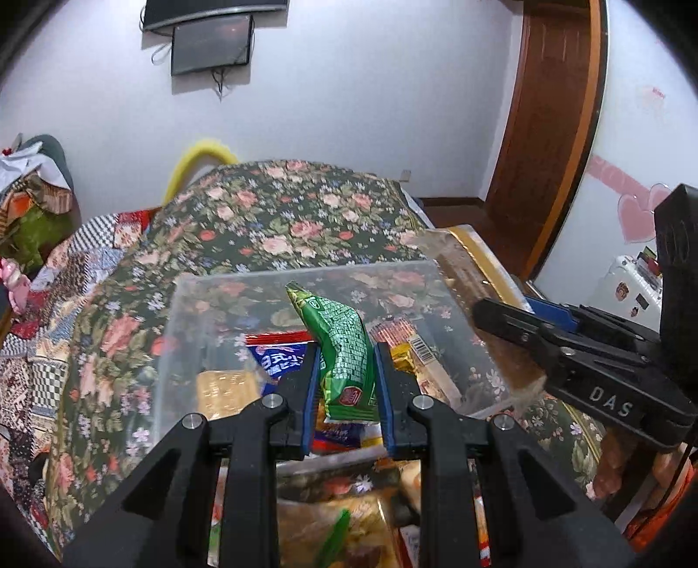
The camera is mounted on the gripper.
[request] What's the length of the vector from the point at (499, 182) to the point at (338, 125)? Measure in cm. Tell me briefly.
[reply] About 139.4 cm, straight-line.
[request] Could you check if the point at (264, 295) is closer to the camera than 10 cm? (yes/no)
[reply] No
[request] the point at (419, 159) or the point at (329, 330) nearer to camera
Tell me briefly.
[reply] The point at (329, 330), it seems.
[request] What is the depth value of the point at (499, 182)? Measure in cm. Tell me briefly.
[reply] Estimated at 185.9 cm.
